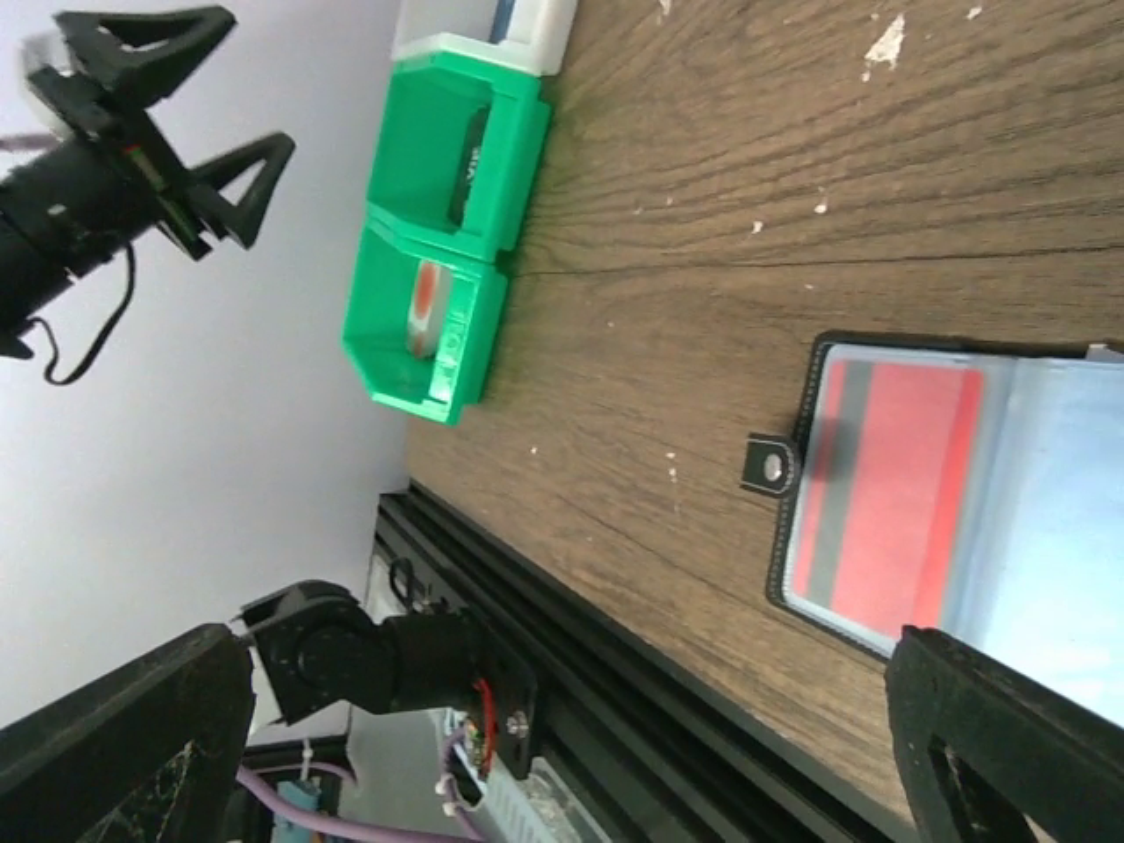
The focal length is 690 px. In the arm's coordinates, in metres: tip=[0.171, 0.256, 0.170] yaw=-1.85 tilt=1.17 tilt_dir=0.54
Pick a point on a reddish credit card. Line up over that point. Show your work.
Reddish credit card: pixel (896, 425)
Spot straight below the gripper: (1089, 635)
Gap right in the picture ~ -0.045 m
Gap up in the picture ~ 0.061 m
Picture right, in the arm's axes = (cos(yaw), sin(yaw)) = (cos(-1.85), sin(-1.85)) = (-0.276, -0.961)
Picture up, in the arm's axes = (-sin(yaw), cos(yaw)) = (0.961, -0.276)
Move = gap right * picture right + gap up * picture up = -0.045 * (-0.276, -0.961) + 0.061 * (0.961, -0.276) = (0.071, 0.026) m
New position = tip + move = (0.171, 0.256) + (0.071, 0.026) = (0.242, 0.282) m
Length of the move = sqrt(0.071**2 + 0.026**2) = 0.076 m
Lined up before moving (within 0.02 m)? 0.076 >= 0.02, so no
